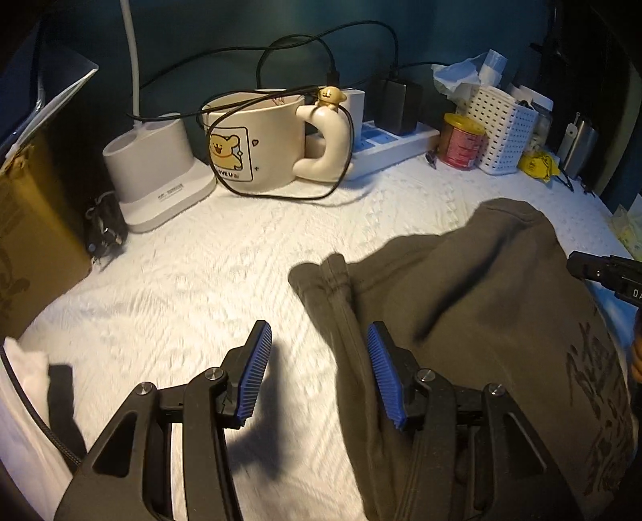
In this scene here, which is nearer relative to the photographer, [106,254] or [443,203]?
[106,254]

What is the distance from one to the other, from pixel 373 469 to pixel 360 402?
3.5 cm

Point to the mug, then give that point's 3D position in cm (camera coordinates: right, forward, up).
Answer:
(257,144), at (-5.0, 18.0, 9.8)

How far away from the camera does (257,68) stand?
7.70 inches

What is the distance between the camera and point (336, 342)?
0.398 ft

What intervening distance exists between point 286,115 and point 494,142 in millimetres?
266

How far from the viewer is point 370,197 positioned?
216 mm

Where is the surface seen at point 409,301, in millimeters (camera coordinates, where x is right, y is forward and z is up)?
(45, 118, -18)

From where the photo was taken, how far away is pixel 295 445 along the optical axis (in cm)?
9.7

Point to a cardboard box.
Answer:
[36,241]

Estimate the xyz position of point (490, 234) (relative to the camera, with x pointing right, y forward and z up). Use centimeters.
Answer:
(12.4, 14.6, 2.2)

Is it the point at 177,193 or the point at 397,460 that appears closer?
the point at 397,460

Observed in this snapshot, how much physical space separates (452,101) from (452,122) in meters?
0.065

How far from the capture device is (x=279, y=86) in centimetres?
21.4

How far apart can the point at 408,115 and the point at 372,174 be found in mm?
93

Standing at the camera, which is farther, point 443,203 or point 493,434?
point 443,203

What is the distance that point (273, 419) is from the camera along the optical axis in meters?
0.105

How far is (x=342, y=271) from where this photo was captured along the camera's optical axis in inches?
5.36

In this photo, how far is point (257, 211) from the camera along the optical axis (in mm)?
199
